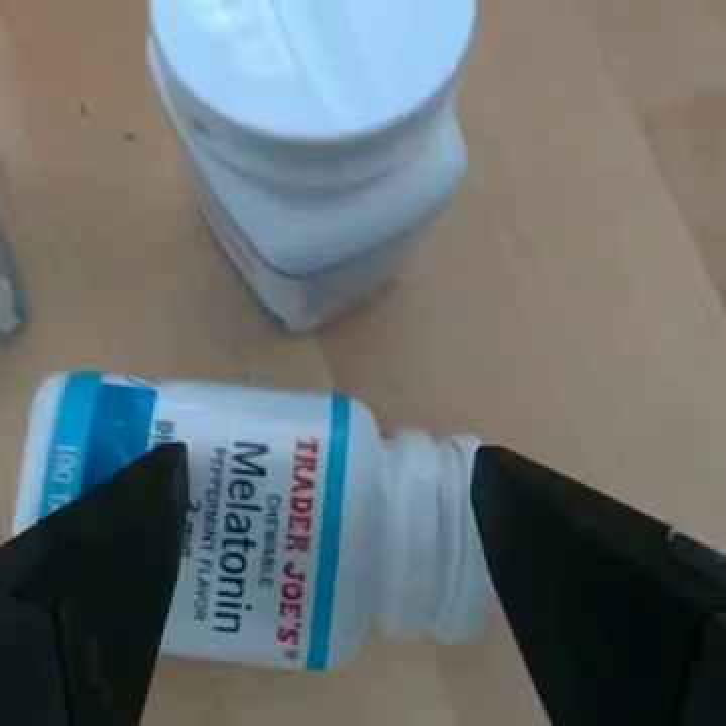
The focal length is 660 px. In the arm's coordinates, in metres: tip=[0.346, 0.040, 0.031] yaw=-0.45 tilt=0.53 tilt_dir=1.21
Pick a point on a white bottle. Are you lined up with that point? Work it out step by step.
White bottle: pixel (232, 535)
Where the gripper would land: (336, 475)
Gap right in the image ≈ -0.017 m
Gap up in the image ≈ -0.011 m
Image right, in the arm's axes = (cos(yaw), sin(yaw)) = (cos(-0.45), sin(-0.45)) = (0.900, -0.435)
Image up, in the arm's axes = (-sin(yaw), cos(yaw)) = (0.435, 0.900)
Move = gap right · image right + gap up · image up = -0.017 · (0.900, -0.435) + (-0.011) · (0.435, 0.900) = (-0.020, -0.003) m
New position = tip + move = (0.346, 0.040) + (-0.020, -0.003) = (0.326, 0.037) m
Length of the move = √((-0.020)² + (-0.003)²) = 0.02022 m
Lined up (within 0.02 m)? 0.02022 ≥ 0.02, so no
